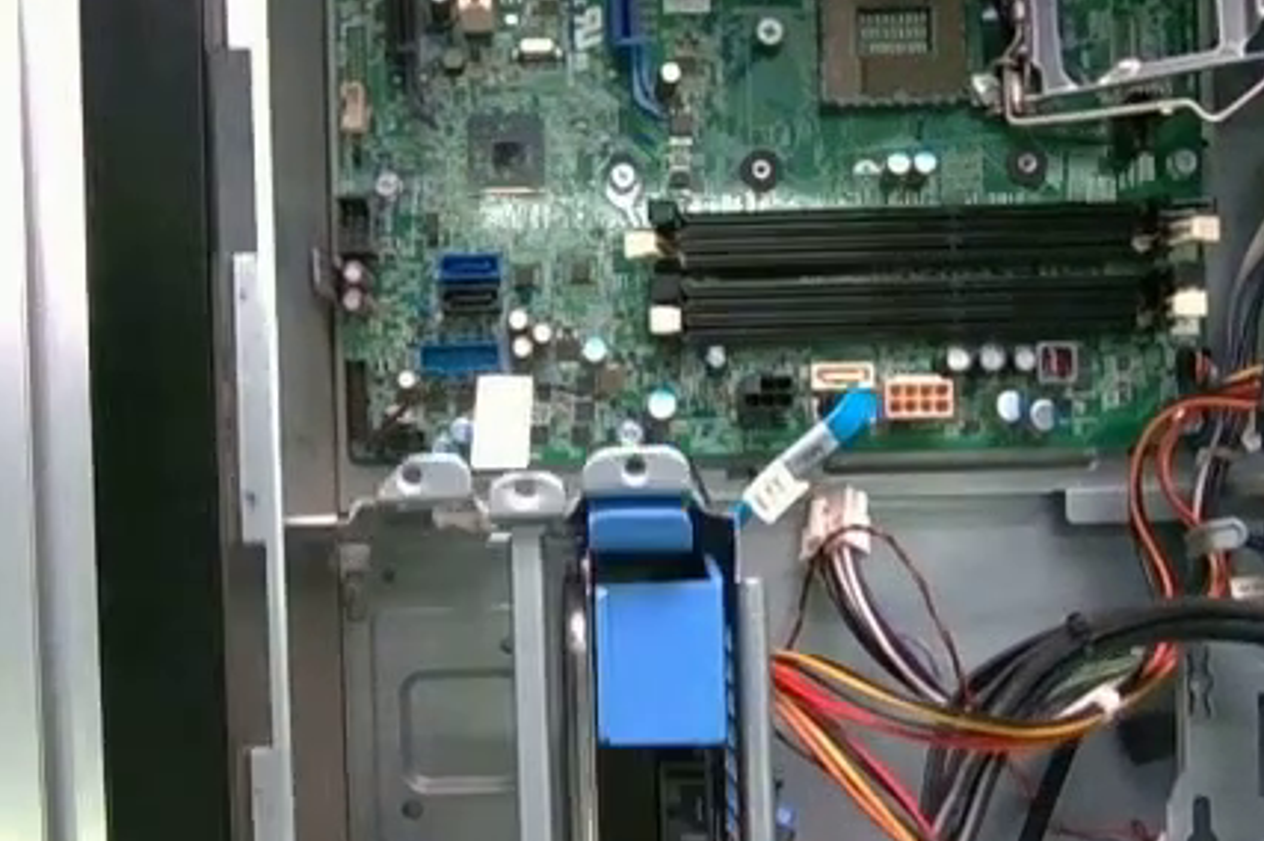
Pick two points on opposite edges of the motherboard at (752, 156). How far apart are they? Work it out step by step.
Actual size ≈ 24.2 cm
Edge pixels: (338, 156), (1203, 156)
Size in pixels = 1203 - 338 = 865 px
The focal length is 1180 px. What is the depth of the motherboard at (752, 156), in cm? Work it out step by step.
Distance from the camera = focal length × actual size / size in pixels = 1180 × 24.2 / 865 = 33.0 cm
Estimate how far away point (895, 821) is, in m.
0.28
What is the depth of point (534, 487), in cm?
19.1
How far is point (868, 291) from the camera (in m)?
0.32
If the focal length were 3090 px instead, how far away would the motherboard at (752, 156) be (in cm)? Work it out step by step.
Distance from the camera = focal length × actual size / size in pixels = 3090 × 24.2 / 865 = 86.4 cm
